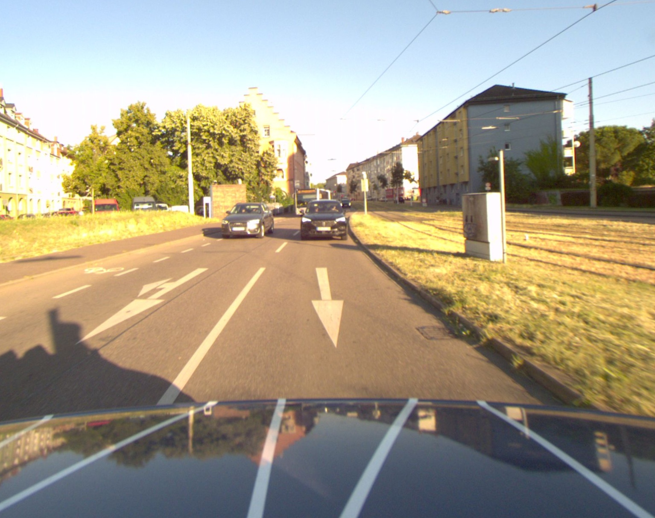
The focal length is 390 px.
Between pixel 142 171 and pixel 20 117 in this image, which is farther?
pixel 20 117

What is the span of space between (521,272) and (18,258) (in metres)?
12.9

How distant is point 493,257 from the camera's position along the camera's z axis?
9.18 meters

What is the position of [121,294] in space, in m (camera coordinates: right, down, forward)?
(-3.90, 0.66, 7.06)

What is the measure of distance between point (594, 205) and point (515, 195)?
16.7 metres

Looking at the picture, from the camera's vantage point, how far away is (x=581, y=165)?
60897 millimetres

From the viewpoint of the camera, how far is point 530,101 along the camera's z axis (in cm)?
5728

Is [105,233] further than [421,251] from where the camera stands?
Yes

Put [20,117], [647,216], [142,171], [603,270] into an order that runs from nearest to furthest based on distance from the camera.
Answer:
[603,270], [647,216], [142,171], [20,117]

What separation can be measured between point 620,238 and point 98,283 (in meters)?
18.5

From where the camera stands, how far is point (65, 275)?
27.3ft

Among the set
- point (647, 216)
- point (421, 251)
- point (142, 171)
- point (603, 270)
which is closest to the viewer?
point (603, 270)

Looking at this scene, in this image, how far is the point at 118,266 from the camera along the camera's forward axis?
33.3 ft

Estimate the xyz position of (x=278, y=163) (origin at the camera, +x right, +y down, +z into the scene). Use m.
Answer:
(-7.91, -15.01, 59.08)

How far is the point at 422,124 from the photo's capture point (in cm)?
2016

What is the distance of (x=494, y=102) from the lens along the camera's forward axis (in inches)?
2240

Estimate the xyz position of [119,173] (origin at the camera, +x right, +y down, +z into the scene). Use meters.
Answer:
(-26.35, -10.67, 45.43)

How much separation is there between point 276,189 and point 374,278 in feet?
154

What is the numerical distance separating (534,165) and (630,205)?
76.8 ft

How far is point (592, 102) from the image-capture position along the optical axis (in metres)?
35.7

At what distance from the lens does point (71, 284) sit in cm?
788

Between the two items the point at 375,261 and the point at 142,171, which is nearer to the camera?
the point at 375,261

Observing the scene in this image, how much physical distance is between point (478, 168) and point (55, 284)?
59598mm
